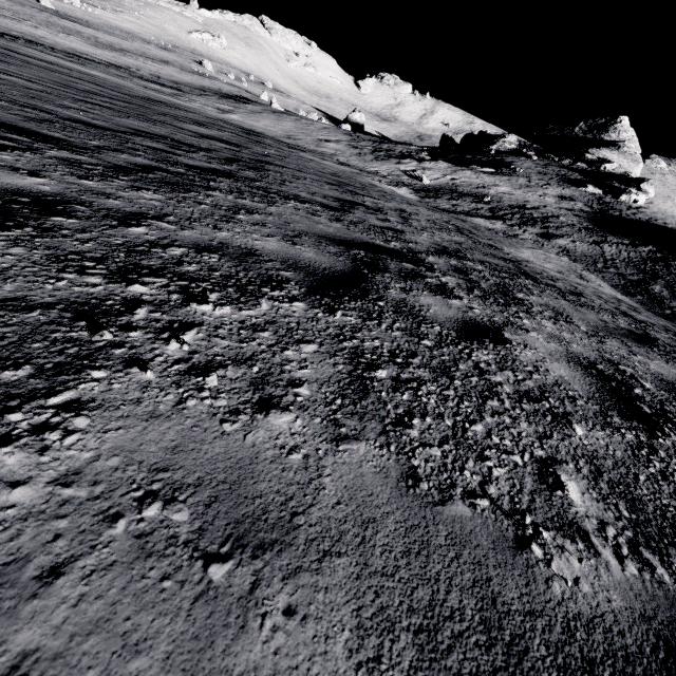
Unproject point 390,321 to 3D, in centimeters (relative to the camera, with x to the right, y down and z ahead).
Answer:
(34, -11, 221)

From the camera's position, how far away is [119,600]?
0.60 meters

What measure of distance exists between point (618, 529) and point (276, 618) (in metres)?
1.23

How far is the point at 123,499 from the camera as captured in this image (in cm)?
75

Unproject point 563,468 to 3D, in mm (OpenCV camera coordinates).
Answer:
(940, 543, 1408)

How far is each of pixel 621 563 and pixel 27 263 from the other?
2.46 meters

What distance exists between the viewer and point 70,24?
4319 centimetres

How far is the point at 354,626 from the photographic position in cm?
68

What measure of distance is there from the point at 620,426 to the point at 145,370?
8.06 feet

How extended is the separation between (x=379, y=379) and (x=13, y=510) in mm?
1221

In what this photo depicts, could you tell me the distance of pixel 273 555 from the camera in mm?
746

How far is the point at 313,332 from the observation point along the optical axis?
174 cm

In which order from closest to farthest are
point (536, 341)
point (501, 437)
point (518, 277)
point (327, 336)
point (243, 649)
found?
1. point (243, 649)
2. point (501, 437)
3. point (327, 336)
4. point (536, 341)
5. point (518, 277)

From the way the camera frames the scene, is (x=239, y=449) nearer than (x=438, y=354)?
Yes

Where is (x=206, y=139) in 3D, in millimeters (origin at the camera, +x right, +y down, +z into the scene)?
(-3660, -5511, 9406)

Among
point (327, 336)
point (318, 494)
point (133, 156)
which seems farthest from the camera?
point (133, 156)

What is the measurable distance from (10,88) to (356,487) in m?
9.32

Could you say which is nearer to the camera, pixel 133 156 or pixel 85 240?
pixel 85 240

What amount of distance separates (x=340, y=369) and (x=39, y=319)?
44.1 inches

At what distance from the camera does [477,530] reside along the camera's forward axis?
98 cm

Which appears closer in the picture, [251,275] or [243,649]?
[243,649]

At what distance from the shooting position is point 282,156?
12430mm

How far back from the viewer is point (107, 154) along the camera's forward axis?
3.89 m
